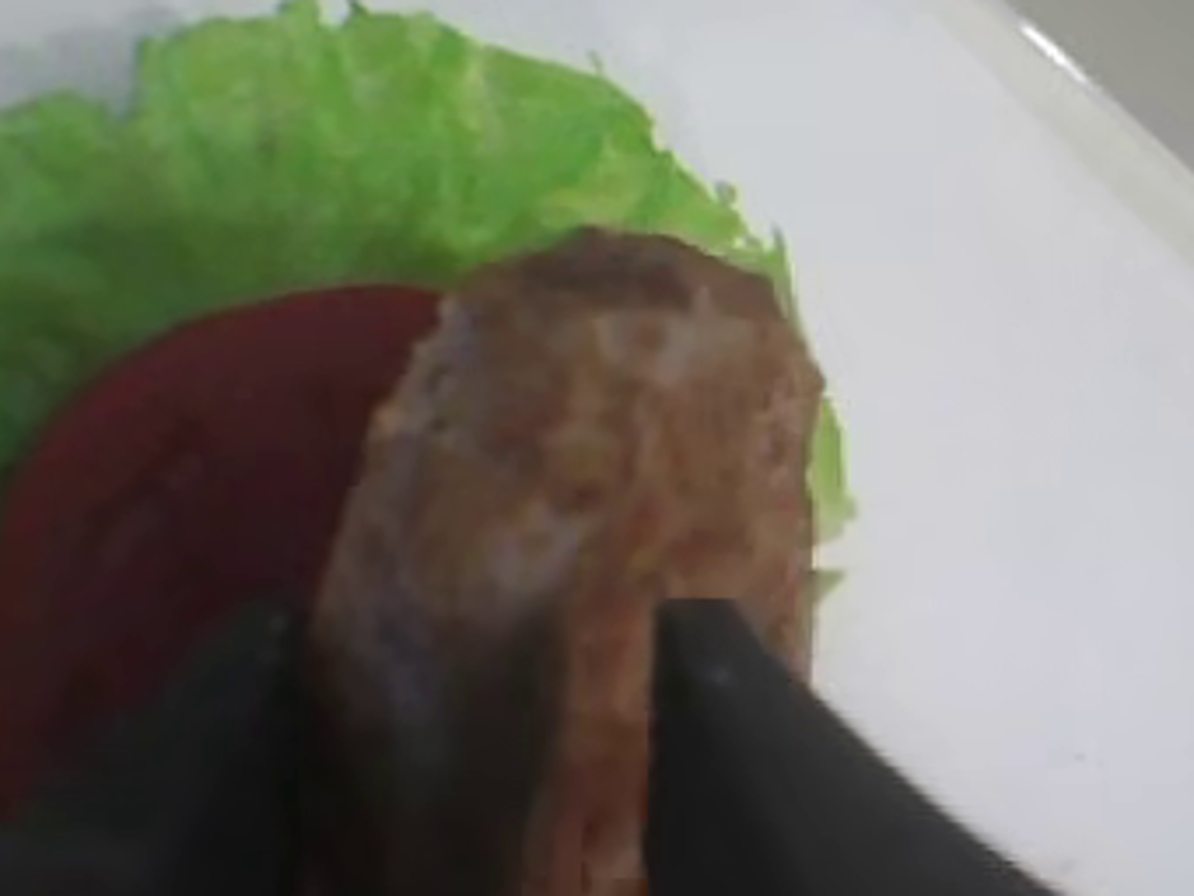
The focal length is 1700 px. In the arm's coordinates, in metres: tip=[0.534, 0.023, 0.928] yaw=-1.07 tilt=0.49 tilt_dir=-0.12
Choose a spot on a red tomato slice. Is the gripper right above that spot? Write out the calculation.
Red tomato slice: at (180, 491)
Spot straight below the gripper: (483, 728)
Gap right in the picture ≈ -0.014 m
Gap up in the picture ≈ 0.014 m
Picture right, in the arm's axes = (cos(yaw), sin(yaw)) = (cos(-1.07), sin(-1.07)) = (0.480, -0.877)
Picture up, in the arm's axes = (-sin(yaw), cos(yaw)) = (0.877, 0.480)
Move = gap right · picture right + gap up · picture up = -0.014 · (0.480, -0.877) + 0.014 · (0.877, 0.480) = (0.006, 0.019) m
New position = tip + move = (0.534, 0.023) + (0.006, 0.019) = (0.540, 0.042) m
Length of the move = √(0.006² + 0.019²) = 0.01992 m
Lined up (within 0.02 m)? 0.01992 < 0.02, so yes
